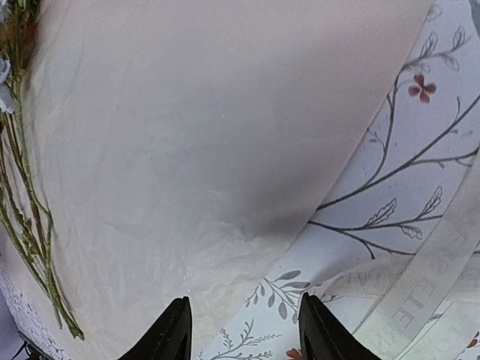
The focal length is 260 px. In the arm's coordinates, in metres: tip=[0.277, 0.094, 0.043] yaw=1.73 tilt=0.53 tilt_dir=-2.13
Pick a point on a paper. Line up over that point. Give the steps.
Paper: pixel (185, 119)
Going straight down, the gripper lands at: (270, 275)
Gap right in the picture ≈ -0.045 m
Gap up in the picture ≈ 0.080 m
Picture right, in the arm's axes = (cos(yaw), sin(yaw)) = (cos(1.73), sin(1.73)) = (-0.159, 0.987)
Picture up, in the arm's axes = (-sin(yaw), cos(yaw)) = (-0.987, -0.159)
Move = gap right * picture right + gap up * picture up = -0.045 * (-0.159, 0.987) + 0.080 * (-0.987, -0.159) = (-0.072, -0.057) m
New position = tip + move = (0.277, 0.094) + (-0.072, -0.057) = (0.205, 0.037) m
Length of the move = sqrt((-0.072)^2 + (-0.057)^2) = 0.092 m
Already lined up (within 0.02 m)? 0.092 >= 0.02, so no
